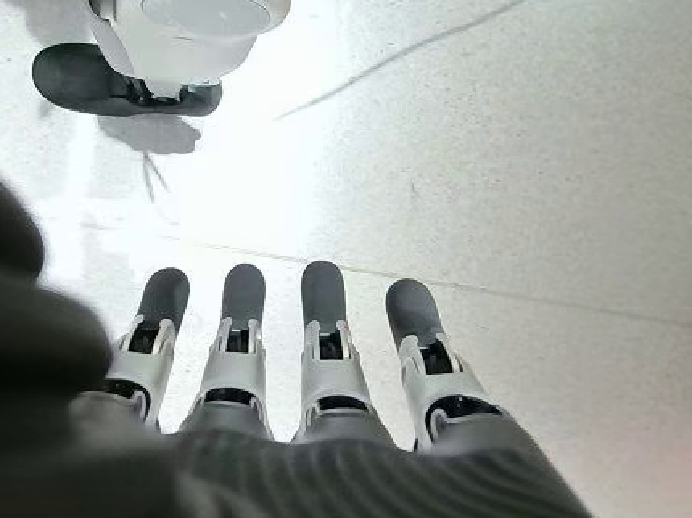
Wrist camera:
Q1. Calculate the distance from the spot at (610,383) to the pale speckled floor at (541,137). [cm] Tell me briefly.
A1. Going straight from the spot at (610,383) to the pale speckled floor at (541,137) covers 33.2cm.

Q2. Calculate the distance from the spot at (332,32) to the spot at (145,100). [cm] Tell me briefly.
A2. Going straight from the spot at (332,32) to the spot at (145,100) covers 20.8cm.

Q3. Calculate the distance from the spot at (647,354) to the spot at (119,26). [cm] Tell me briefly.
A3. Going straight from the spot at (647,354) to the spot at (119,26) covers 72.1cm.

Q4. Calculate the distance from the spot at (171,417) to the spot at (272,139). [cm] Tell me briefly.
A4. Going straight from the spot at (171,417) to the spot at (272,139) covers 33.8cm.

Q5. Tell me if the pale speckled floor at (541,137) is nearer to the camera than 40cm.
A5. No.

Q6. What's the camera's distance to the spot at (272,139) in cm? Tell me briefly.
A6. The camera sees the spot at (272,139) at a depth of 51.6cm.

